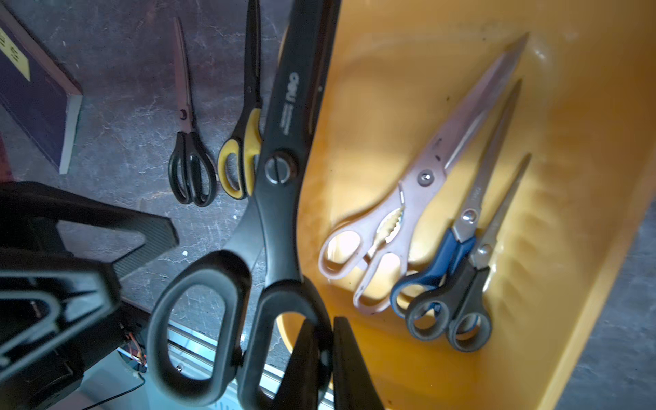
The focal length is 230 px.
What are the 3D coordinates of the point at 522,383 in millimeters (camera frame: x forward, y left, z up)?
(133, -115, -98)

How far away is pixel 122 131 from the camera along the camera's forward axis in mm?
283

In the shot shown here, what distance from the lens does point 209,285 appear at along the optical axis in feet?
0.265

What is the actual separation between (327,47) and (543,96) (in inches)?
5.93

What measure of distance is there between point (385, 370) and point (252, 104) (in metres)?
0.231

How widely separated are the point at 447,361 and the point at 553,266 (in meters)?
0.102

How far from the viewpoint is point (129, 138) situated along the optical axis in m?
0.281

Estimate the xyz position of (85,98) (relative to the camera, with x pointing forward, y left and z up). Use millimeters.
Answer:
(293, 305, 124)

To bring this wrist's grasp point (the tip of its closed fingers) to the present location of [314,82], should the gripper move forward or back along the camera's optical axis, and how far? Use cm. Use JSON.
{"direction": "back", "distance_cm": 2.6}

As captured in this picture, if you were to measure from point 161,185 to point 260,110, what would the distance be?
171mm

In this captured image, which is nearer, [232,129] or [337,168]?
[337,168]

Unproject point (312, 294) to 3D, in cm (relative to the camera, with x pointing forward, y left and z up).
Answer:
(8.0, 0.4, -3.0)

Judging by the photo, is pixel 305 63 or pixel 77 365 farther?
pixel 77 365

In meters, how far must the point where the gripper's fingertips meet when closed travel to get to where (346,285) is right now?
0.122

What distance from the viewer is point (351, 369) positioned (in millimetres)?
67

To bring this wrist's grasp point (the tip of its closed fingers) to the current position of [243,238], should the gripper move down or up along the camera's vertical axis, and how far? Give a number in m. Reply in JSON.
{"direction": "up", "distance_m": 0.039}

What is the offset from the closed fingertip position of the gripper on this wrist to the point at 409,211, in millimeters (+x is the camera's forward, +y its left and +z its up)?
(79, -64, 44)

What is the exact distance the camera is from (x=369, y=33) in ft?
0.518

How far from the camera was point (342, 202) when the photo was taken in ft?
0.652

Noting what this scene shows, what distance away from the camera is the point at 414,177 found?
166 mm

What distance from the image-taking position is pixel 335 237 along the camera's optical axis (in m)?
0.206

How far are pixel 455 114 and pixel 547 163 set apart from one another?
2.39 inches

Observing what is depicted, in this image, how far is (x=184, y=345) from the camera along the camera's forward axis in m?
0.341

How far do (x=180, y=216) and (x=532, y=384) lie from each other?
0.339m

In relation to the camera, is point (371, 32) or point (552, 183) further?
point (371, 32)

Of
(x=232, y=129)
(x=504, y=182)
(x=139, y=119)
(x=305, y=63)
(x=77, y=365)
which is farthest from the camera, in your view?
(x=77, y=365)

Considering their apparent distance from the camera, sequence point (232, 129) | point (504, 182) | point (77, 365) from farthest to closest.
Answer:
point (77, 365) > point (232, 129) > point (504, 182)
